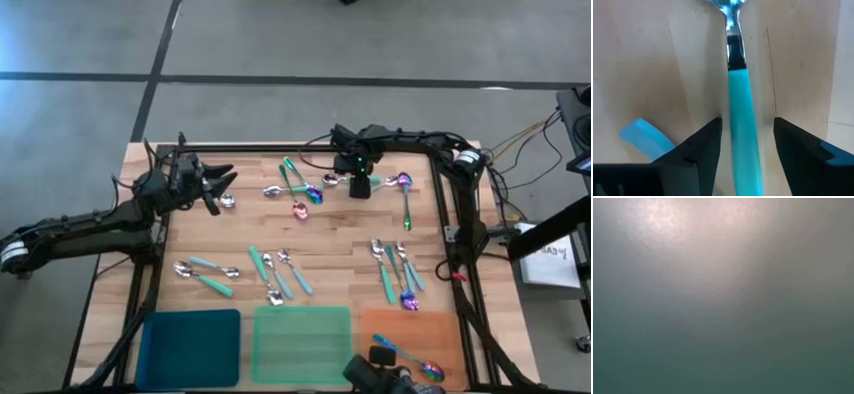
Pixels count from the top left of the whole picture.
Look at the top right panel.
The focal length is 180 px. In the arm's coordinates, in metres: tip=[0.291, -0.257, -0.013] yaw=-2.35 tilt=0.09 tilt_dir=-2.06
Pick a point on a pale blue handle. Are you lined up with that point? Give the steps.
Pale blue handle: pixel (643, 135)
Spot straight below the gripper: (752, 127)
Offset right in the picture ≈ -0.059 m
Offset up in the picture ≈ 0.005 m (as if seen from straight overhead; perspective puts the point's pixel below the landing spot)
Picture right, in the arm's axes = (cos(yaw), sin(yaw)) = (cos(-2.35), sin(-2.35)) = (-0.703, -0.711)
Picture up, in the arm's axes = (-sin(yaw), cos(yaw)) = (0.711, -0.703)
Move = offset right · picture right + offset up · picture up = -0.059 · (-0.703, -0.711) + 0.005 · (0.711, -0.703) = (0.045, 0.038) m
Goal = tip + move = (0.291, -0.257) + (0.045, 0.038) = (0.336, -0.219) m
Length of the move = √(0.045² + 0.038²) = 0.059 m
Lined up (within 0.02 m)? 0.059 ≥ 0.02, so no
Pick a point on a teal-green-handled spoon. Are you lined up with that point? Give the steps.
Teal-green-handled spoon: pixel (738, 103)
Spot straight below the gripper: (752, 127)
Offset right in the picture ≈ -0.010 m
Offset up in the picture ≈ 0.022 m
Picture right, in the arm's axes = (cos(yaw), sin(yaw)) = (cos(-2.35), sin(-2.35)) = (-0.703, -0.711)
Picture up, in the arm's axes = (-sin(yaw), cos(yaw)) = (0.711, -0.703)
Move = offset right · picture right + offset up · picture up = -0.010 · (-0.703, -0.711) + 0.022 · (0.711, -0.703) = (0.023, -0.008) m
Goal = tip + move = (0.291, -0.257) + (0.023, -0.008) = (0.314, -0.265) m
Length of the move = √(0.023² + (-0.008)²) = 0.024 m
Lined up (within 0.02 m)? 0.024 ≥ 0.02, so no
